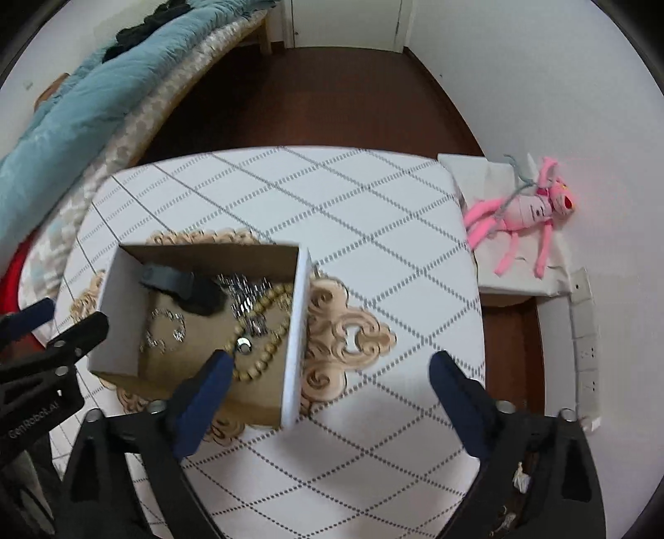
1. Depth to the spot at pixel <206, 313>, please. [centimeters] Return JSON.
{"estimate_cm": 21.9}
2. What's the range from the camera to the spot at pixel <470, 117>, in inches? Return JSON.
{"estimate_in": 33.5}
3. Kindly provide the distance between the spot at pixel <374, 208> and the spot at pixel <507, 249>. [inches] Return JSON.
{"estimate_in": 19.9}
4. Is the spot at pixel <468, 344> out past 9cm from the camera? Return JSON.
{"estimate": true}
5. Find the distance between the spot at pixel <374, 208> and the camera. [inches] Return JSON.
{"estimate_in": 10.5}
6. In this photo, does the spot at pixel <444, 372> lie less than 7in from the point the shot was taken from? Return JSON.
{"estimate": true}
